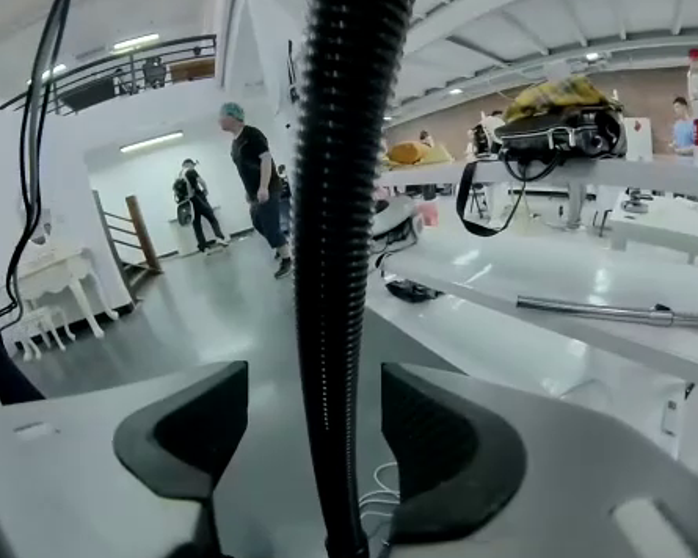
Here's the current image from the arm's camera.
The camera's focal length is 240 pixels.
Input: dist pixel 204,242 to pixel 231,170? Report lengths in metres.
Output: 1.58m
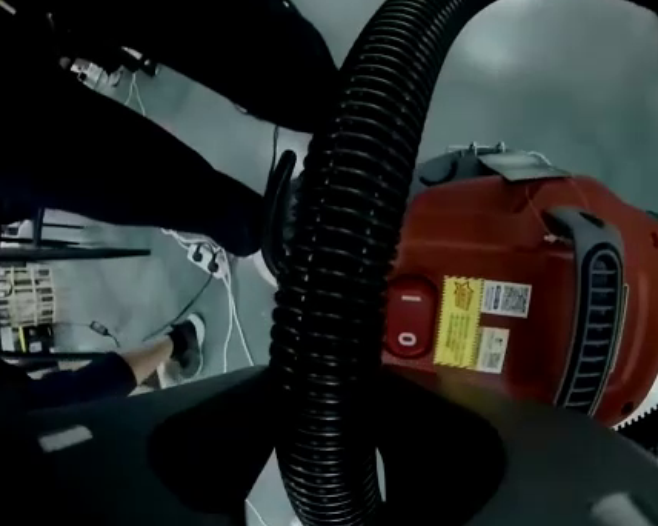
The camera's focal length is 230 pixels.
Input: dist the yellow label seen at 461,319 to the red switch seen at 409,319? Report lengths in metres.
Output: 0.03m
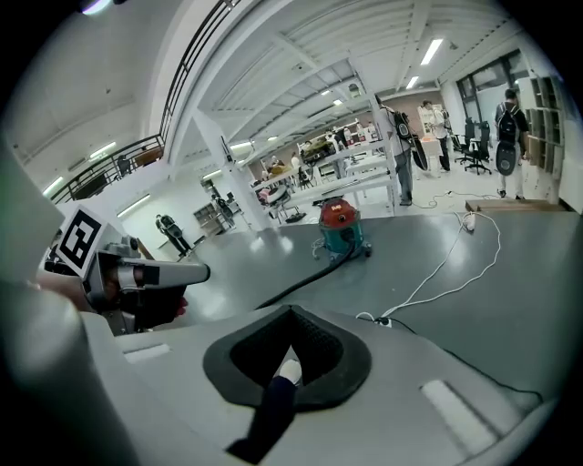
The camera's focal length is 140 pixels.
Input: dist pixel 384,171 to pixel 274,188? Report lengths in metres.
Output: 1.50m
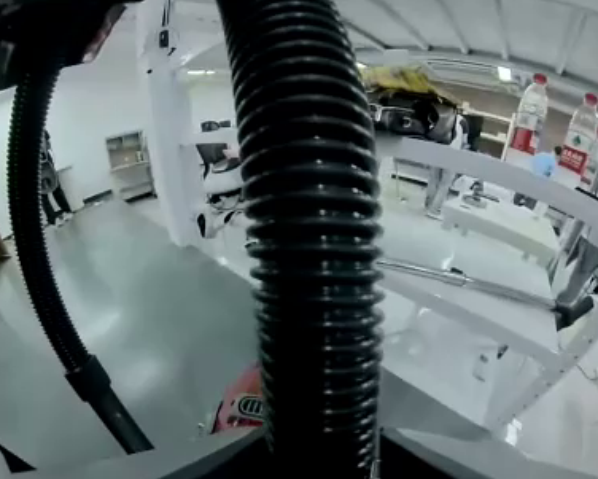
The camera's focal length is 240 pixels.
Input: dist pixel 479,392 to the black ribbed plastic vacuum hose seen at 310,215? Report lengths in metres.
Output: 1.15m
